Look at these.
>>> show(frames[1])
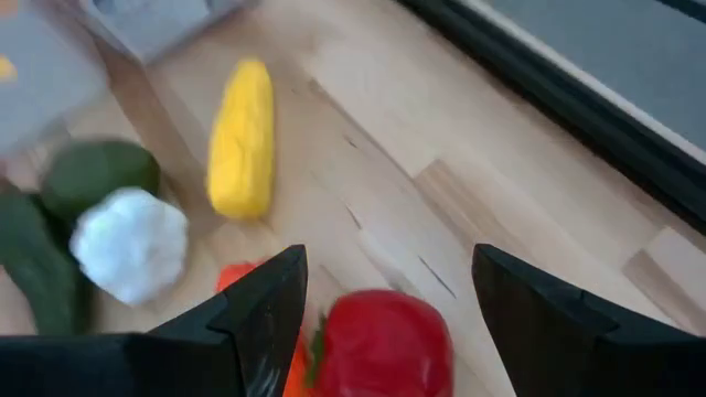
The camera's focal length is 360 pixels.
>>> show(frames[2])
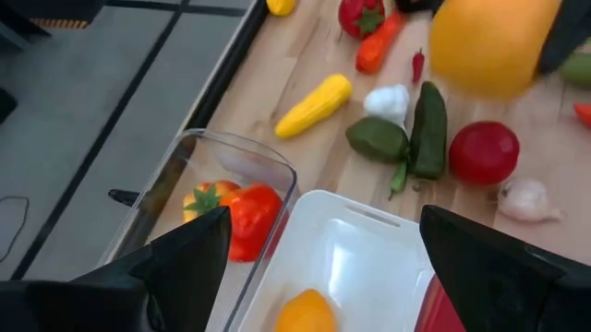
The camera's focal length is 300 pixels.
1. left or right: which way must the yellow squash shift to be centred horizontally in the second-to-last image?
right
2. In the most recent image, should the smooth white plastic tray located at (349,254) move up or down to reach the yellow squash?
up
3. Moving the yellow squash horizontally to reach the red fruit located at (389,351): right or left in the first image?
right
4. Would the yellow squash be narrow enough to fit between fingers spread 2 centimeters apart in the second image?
No
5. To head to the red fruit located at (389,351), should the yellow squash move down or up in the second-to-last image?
down
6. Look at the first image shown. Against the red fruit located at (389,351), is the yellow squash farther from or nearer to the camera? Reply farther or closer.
farther
